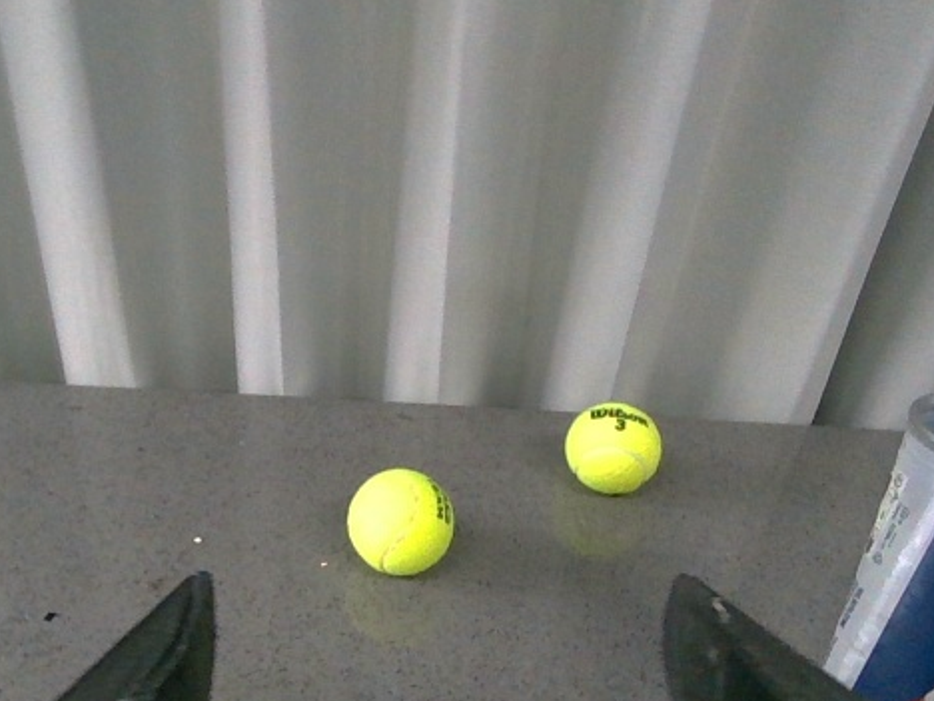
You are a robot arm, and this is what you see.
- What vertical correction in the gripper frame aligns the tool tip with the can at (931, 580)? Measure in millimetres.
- The gripper should go 115 millimetres down.
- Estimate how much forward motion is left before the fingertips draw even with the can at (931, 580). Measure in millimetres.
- Something like 142 millimetres.
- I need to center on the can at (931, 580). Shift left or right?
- Looks like right.
